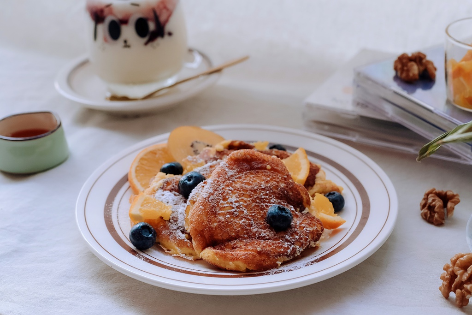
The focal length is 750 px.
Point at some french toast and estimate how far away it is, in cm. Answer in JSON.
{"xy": [246, 212], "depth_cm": 47.4}
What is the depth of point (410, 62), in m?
0.60
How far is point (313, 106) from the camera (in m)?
0.61
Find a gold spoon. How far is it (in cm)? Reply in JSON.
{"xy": [181, 81], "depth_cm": 66.4}
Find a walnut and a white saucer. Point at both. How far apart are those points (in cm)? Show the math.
Walnut: at (414, 67), depth ≈ 58.7 cm
White saucer: at (97, 90), depth ≈ 70.2 cm
Difference across the image ≈ 26.9 cm
Depth difference = 70.2 - 58.7 = 11.5 cm
Straight-line distance = √(difference across the image² + depth difference²) = √(26.9² + 11.5²) = 29.3 cm
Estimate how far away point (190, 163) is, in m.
0.53
